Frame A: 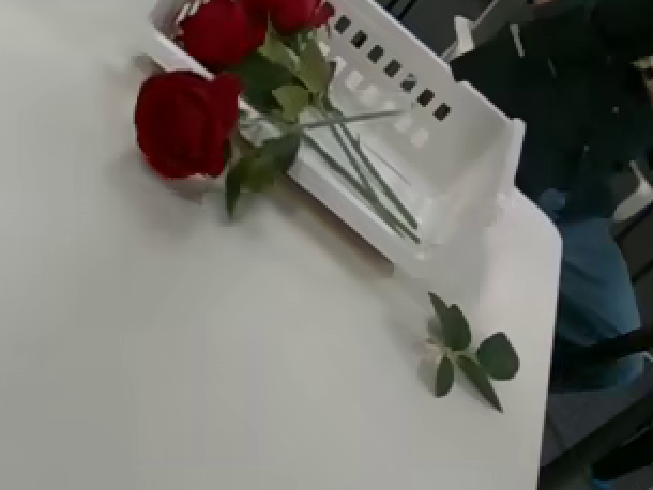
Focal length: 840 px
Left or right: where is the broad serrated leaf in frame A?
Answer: right
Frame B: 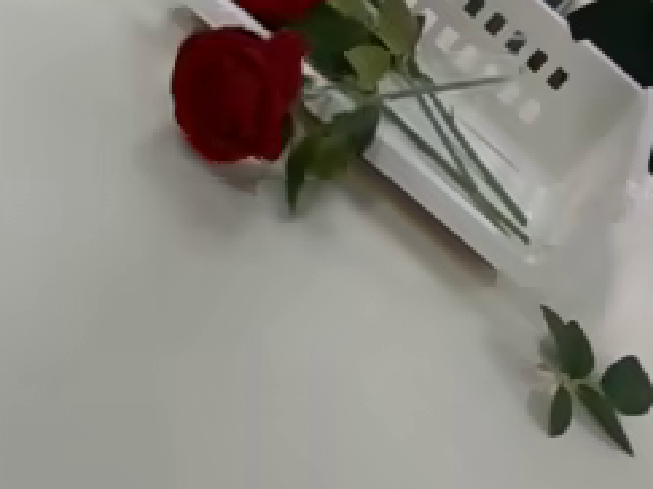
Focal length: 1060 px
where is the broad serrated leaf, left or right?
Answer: right
